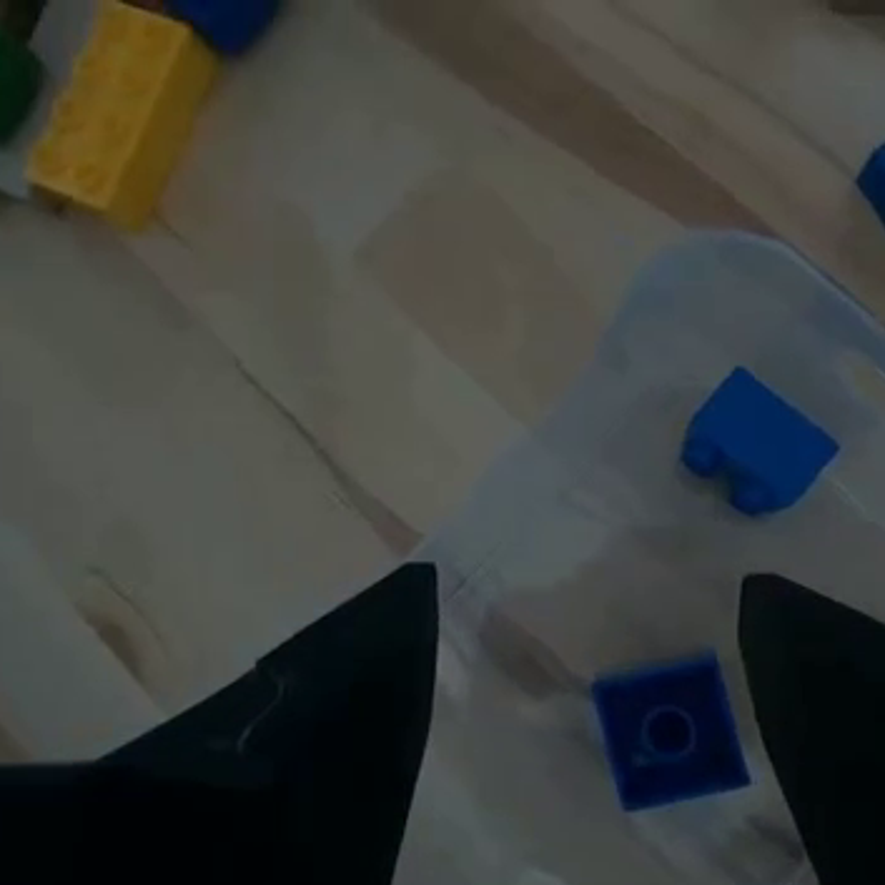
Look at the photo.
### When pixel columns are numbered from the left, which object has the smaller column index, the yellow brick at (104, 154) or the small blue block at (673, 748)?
the yellow brick

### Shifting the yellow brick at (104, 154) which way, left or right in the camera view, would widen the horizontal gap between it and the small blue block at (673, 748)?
left

